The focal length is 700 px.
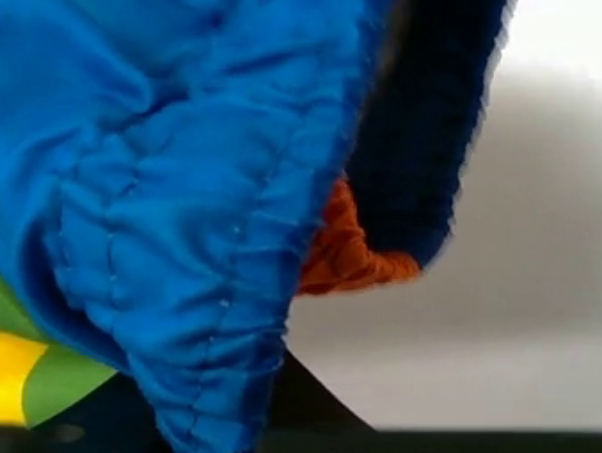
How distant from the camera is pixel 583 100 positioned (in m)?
0.388

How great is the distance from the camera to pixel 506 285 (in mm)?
403

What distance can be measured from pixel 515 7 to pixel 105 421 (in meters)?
0.391

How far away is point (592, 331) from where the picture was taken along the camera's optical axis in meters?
0.380

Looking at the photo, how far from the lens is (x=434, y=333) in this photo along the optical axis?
1.387 feet

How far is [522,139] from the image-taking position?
40.3 cm

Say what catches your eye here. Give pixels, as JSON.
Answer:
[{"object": "gathered blue waistband", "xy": [205, 214]}]

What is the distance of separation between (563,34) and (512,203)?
0.321ft

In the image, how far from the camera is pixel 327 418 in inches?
3.23

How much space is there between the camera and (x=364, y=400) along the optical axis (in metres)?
0.443

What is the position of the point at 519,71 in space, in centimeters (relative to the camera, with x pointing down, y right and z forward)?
(-8.9, 12.5, 40.6)

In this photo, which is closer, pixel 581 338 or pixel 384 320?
pixel 581 338

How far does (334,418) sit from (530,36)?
0.369 metres

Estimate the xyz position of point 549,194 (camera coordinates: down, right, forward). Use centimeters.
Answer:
(-1.8, 13.7, 39.4)

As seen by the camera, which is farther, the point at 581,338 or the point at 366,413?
the point at 366,413

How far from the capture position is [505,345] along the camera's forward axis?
402 millimetres

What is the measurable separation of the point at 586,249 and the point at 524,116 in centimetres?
8.2
